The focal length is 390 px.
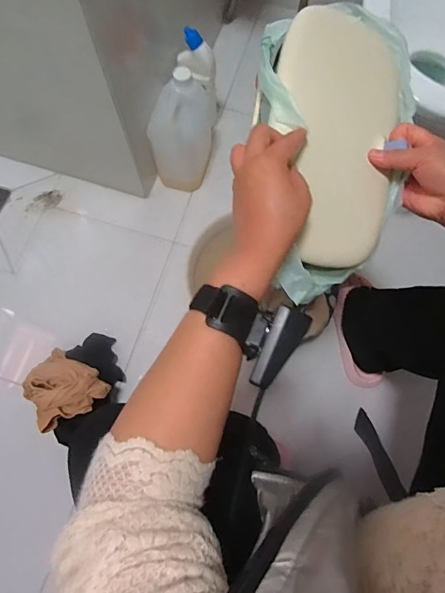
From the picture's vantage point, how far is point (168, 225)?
0.944 metres

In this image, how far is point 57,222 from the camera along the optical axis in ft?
3.098

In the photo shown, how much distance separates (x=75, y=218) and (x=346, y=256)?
2.441ft

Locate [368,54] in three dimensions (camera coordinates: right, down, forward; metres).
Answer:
(0.154, -0.254, 0.408)

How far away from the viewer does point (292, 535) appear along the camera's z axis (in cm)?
17.5

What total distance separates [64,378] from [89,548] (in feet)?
1.754

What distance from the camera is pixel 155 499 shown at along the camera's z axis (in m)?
0.238

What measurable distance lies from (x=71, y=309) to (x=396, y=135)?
730mm

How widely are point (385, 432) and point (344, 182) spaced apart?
0.604 m

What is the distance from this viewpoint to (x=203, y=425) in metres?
0.271

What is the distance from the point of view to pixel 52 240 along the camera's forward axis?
933mm

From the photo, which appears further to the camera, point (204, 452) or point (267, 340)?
point (267, 340)

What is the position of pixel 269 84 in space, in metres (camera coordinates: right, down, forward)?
(0.046, -0.204, 0.375)

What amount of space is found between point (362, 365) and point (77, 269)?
26.32 inches

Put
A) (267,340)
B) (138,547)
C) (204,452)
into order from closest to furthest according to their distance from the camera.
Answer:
(138,547), (204,452), (267,340)

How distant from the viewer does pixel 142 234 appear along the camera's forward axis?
3.080ft

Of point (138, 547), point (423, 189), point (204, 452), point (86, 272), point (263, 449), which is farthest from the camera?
point (86, 272)

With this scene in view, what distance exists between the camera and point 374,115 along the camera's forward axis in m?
0.410

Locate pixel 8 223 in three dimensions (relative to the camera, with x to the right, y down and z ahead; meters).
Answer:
(-0.505, -0.171, 0.940)

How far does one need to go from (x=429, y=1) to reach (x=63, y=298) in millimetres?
973

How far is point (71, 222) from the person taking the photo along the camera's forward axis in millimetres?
944

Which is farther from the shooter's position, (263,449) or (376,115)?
(263,449)

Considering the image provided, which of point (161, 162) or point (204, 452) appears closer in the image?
point (204, 452)
